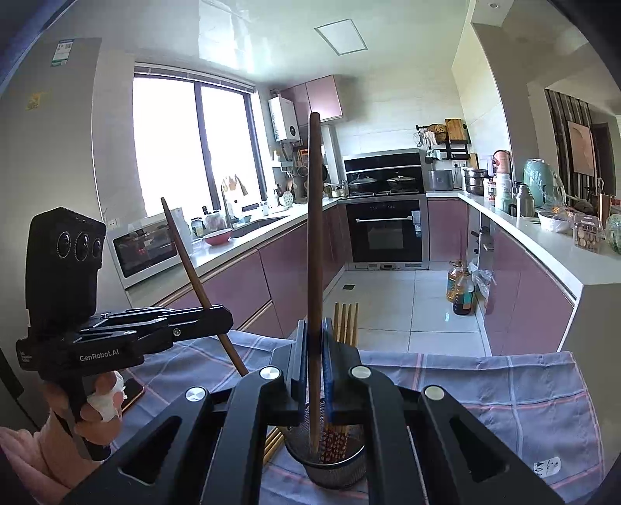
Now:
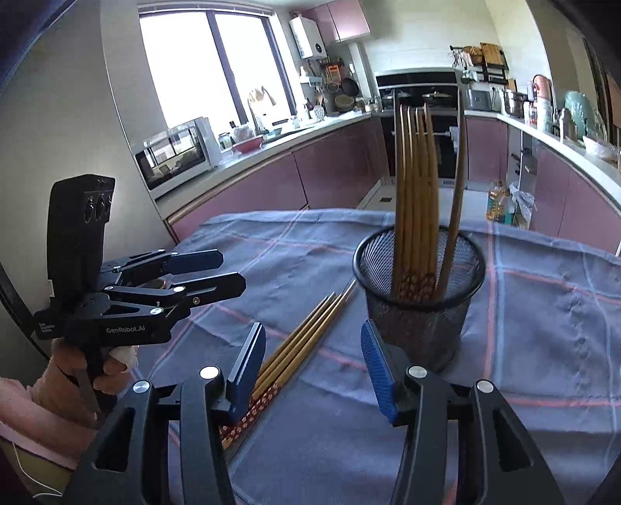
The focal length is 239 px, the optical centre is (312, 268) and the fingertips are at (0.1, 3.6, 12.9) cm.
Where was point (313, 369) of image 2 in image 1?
[266, 479]
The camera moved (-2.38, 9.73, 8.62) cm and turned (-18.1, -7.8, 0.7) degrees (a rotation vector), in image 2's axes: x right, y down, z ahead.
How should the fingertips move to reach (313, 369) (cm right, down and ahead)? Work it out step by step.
In image 1: (266, 479)
Lens distortion: too large to triangulate
Depth by eye ≈ 20.4 cm
Right of the camera ≈ 0.1 cm
Down from the camera ≈ 9.1 cm
From the fingertips = (right, down, depth) − fingertips = (0.1, 9.1, 20.4) − (0.1, 3.6, 12.9) = (0.0, 5.5, 7.5) cm
Between the fingers? no
